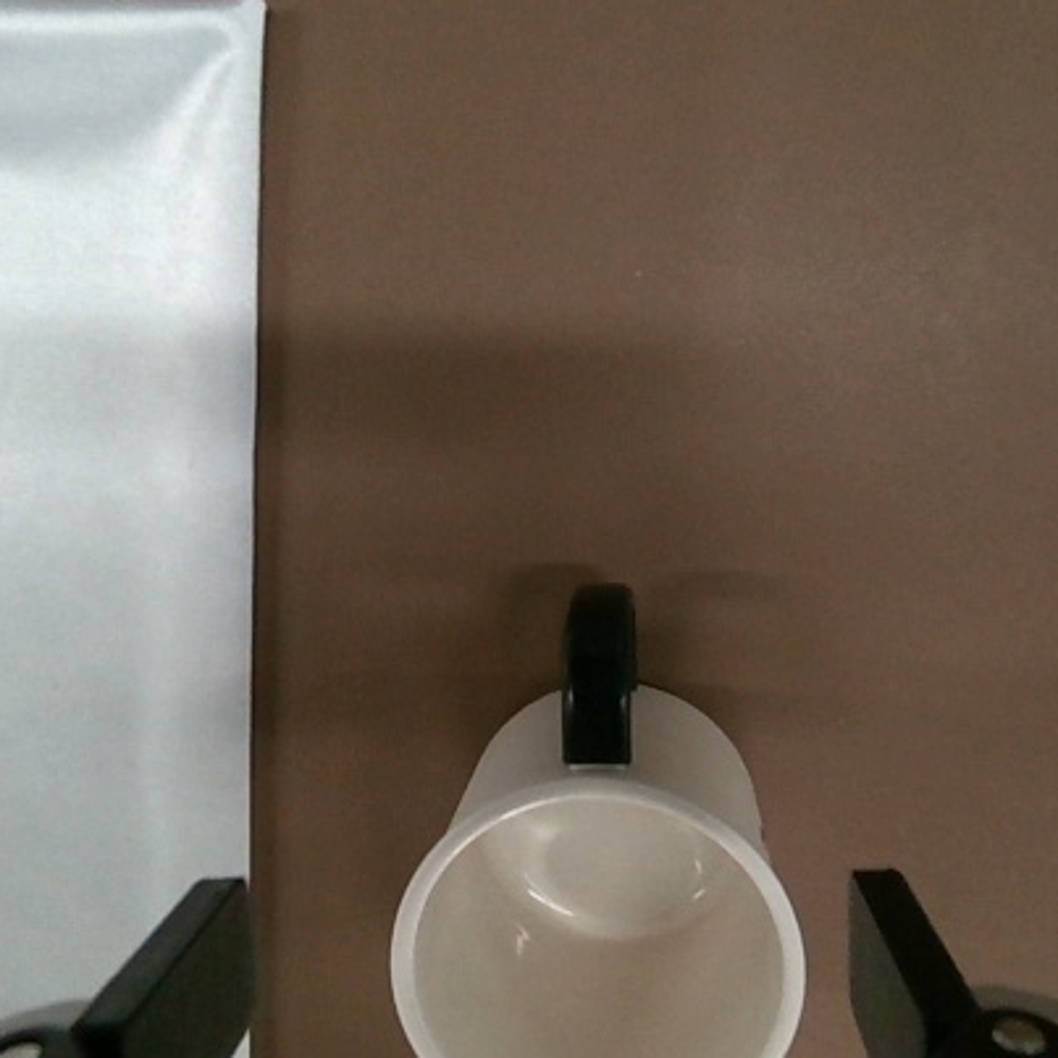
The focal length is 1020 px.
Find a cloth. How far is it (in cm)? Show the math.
Pixel: (11, 460)
Opposite edges: (18, 3), (18, 1006)
Size in pixels = 1006 − 3 = 1003 px
Physical size ≈ 31.9 cm
Depth = focal length × physical size / size in pixels = 1020 × 31.9 / 1003 = 32.4 cm
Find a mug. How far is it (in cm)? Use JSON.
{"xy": [597, 962], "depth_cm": 31.3}
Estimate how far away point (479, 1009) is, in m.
0.277
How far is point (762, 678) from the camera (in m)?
0.312
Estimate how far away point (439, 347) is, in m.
0.299
